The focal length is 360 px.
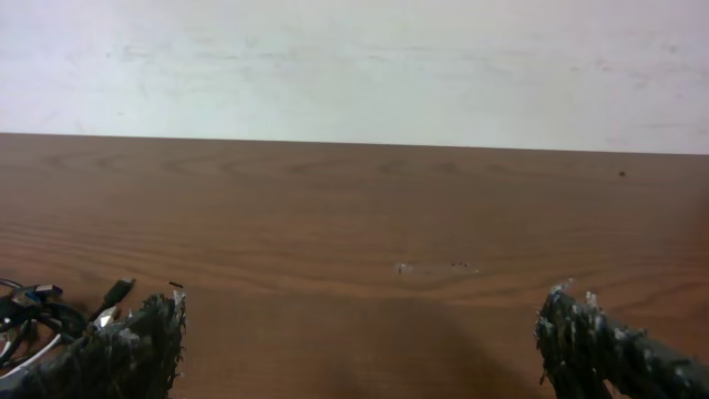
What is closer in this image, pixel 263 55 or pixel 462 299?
pixel 462 299

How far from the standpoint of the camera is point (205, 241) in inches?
15.47

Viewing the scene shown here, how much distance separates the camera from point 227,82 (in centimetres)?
58.6

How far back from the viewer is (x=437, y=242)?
15.41 inches

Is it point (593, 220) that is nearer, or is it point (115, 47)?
point (593, 220)

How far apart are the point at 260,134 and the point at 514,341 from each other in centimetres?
49.9

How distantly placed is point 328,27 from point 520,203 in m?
0.37

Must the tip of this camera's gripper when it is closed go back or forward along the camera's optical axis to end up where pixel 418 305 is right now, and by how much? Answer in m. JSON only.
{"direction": "forward", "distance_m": 0.221}

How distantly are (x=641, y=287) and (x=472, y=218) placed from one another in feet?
0.56

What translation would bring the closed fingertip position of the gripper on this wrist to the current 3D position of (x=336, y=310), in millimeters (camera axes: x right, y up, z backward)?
(-13, -63, -215)

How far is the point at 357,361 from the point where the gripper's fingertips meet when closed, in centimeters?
19.5

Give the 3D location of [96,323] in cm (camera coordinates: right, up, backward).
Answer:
(-21.0, -10.4, -29.4)

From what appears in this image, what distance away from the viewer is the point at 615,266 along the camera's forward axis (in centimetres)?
35.6

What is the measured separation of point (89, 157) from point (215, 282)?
1.321 ft

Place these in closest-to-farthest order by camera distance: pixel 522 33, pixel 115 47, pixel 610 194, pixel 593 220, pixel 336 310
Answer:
pixel 336 310, pixel 593 220, pixel 610 194, pixel 522 33, pixel 115 47

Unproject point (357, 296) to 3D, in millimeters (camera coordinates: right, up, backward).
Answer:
(6, -89, -325)

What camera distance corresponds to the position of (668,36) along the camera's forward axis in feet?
1.66

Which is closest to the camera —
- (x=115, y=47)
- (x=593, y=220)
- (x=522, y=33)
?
(x=593, y=220)

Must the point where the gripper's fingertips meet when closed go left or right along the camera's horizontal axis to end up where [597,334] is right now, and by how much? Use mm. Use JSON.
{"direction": "right", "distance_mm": 50}

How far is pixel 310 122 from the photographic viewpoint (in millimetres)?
607

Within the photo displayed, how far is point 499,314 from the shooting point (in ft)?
1.00

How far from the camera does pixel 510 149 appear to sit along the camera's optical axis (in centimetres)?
60.2

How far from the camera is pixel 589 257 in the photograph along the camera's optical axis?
0.37 meters

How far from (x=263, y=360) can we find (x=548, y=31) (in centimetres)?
56.0

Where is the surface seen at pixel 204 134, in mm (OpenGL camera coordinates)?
(-259, 111, -633)

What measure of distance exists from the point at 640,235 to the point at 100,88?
32.11 inches

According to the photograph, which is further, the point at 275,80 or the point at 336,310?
the point at 275,80
